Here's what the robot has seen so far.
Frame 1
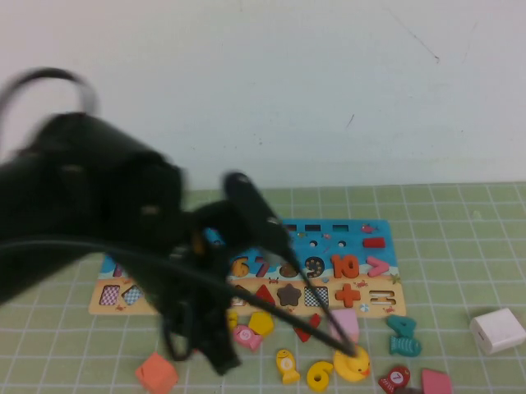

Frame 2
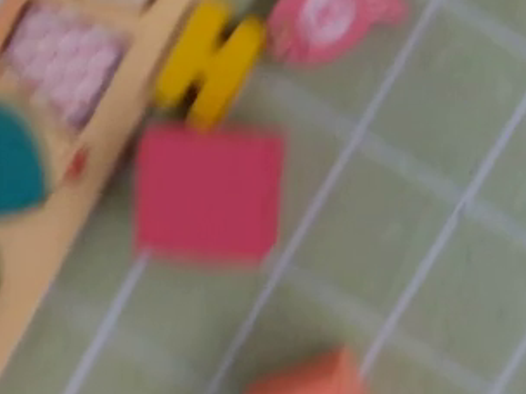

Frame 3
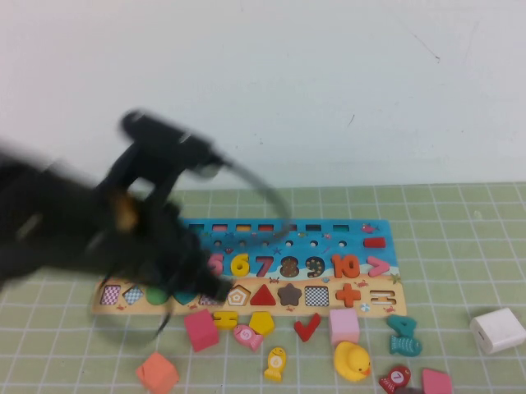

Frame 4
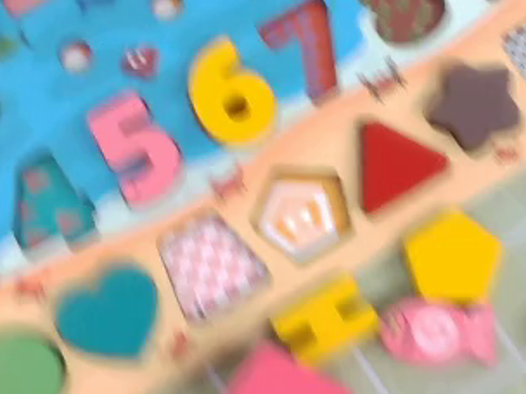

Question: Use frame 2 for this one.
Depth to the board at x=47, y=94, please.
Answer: Estimated at 0.35 m.

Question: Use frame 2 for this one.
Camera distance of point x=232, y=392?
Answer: 0.35 m from the camera.

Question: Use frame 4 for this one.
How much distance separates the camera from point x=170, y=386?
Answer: That's 0.39 m.

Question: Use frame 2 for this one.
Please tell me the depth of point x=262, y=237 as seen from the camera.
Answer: Estimated at 0.31 m.

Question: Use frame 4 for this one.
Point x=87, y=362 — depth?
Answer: 0.39 m from the camera.

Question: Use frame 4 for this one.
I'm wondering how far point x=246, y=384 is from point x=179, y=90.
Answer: I get 0.13 m.

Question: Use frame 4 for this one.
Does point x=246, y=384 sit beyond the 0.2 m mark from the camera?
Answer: Yep

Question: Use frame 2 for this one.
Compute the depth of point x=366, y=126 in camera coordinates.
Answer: The camera is 0.34 m from point x=366, y=126.

